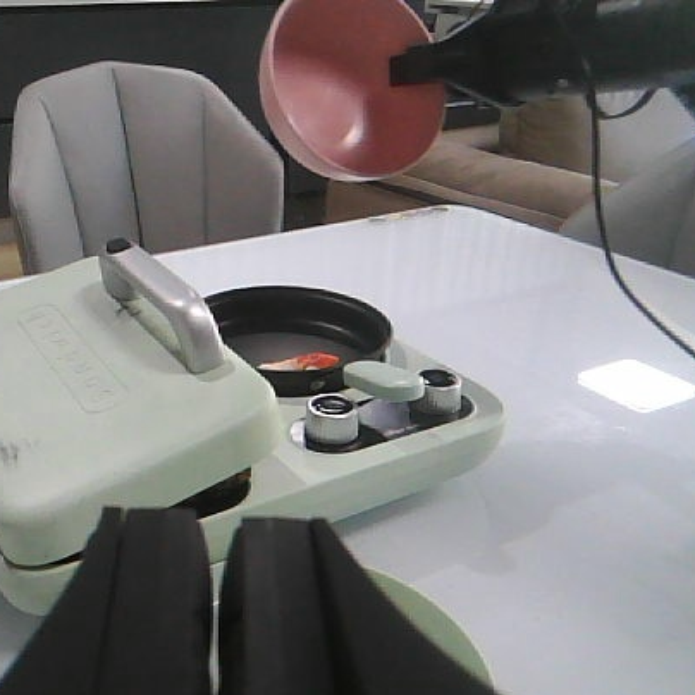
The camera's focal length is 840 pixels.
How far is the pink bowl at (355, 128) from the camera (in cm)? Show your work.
Physical size ≈ 11.9 cm
Opposite edges: (260, 90), (442, 90)
Apparent size = 442 - 260 = 182 px
Distance from the camera = focal length * physical size / apparent size = 840 * 11.9 / 182 = 54.9 cm
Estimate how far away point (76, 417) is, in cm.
46.7
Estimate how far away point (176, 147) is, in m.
1.47
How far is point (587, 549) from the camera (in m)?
0.53
